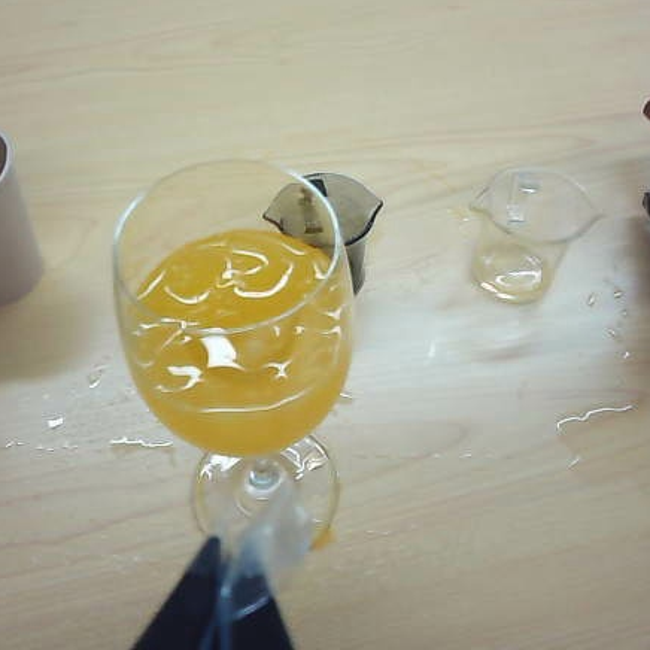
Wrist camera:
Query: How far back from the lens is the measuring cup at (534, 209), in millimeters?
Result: approx. 462mm
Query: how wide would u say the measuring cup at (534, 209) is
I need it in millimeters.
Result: approx. 70mm
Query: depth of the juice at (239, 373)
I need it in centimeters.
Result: approx. 20.2cm
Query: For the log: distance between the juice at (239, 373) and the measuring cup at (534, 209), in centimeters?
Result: approx. 32.7cm
